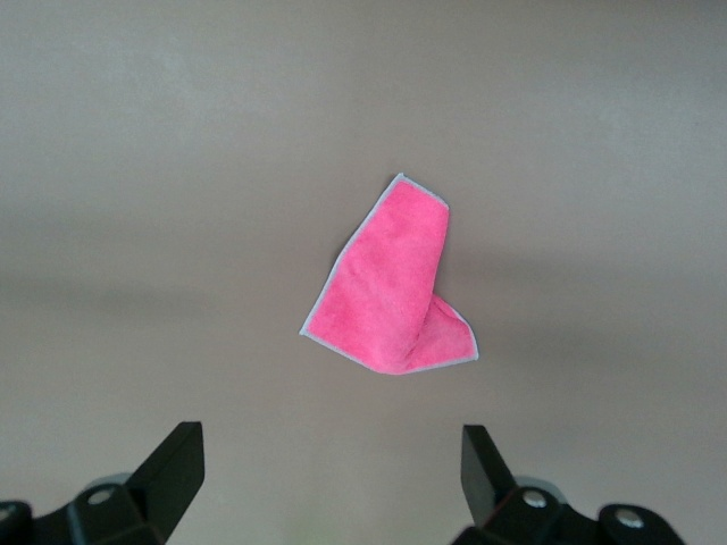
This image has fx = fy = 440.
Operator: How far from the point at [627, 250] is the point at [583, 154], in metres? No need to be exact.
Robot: approx 0.13 metres
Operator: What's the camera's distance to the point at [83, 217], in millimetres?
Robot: 502 millimetres, roughly.
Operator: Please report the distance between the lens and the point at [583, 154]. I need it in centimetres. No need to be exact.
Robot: Approximately 49 centimetres.
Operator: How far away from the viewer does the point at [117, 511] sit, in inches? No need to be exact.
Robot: Somewhere near 4 inches.
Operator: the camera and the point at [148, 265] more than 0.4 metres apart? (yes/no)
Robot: yes
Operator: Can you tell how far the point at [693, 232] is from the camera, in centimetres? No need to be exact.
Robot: Approximately 51 centimetres.
